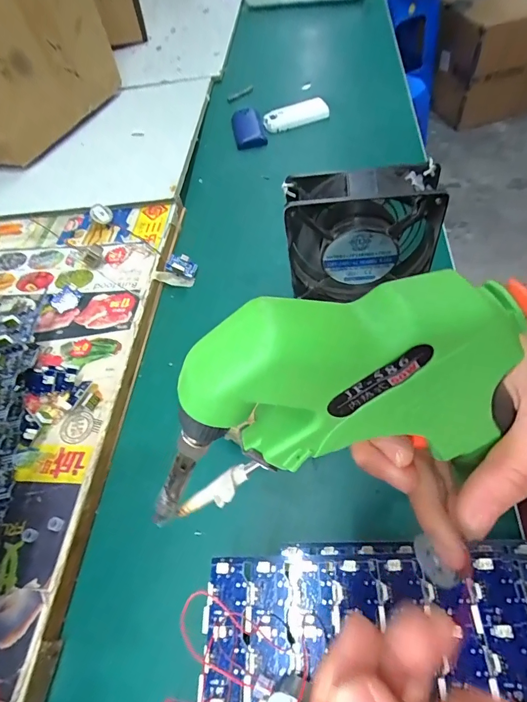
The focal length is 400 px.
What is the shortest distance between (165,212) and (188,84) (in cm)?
37.4

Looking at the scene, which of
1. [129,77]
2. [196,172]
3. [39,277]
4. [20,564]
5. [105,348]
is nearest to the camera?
[20,564]

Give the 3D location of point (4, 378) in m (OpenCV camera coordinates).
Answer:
(-0.214, 0.023, 0.327)

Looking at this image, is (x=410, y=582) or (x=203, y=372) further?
(x=410, y=582)

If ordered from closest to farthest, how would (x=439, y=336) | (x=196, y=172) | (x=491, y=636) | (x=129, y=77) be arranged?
1. (x=439, y=336)
2. (x=491, y=636)
3. (x=196, y=172)
4. (x=129, y=77)

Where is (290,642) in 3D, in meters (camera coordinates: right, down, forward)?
(0.015, 0.154, 0.209)

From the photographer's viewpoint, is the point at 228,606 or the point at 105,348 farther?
the point at 105,348

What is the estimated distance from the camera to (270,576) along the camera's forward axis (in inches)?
8.95

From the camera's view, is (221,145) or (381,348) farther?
(221,145)

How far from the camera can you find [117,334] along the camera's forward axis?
0.374 metres

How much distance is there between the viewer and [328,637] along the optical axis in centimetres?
20.7

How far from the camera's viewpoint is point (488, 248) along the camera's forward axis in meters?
1.410

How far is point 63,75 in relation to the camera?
0.580 metres

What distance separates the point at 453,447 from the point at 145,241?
376 millimetres

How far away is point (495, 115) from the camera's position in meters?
2.052

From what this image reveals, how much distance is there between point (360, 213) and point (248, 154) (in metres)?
0.305

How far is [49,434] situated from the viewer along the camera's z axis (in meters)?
0.324

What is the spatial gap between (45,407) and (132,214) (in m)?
0.253

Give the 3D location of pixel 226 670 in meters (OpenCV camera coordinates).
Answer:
(-0.019, 0.166, 0.206)

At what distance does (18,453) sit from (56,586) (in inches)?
4.26

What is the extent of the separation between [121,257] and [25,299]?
0.360 feet

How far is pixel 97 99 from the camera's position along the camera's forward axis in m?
0.635

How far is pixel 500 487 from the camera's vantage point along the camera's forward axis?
151 mm
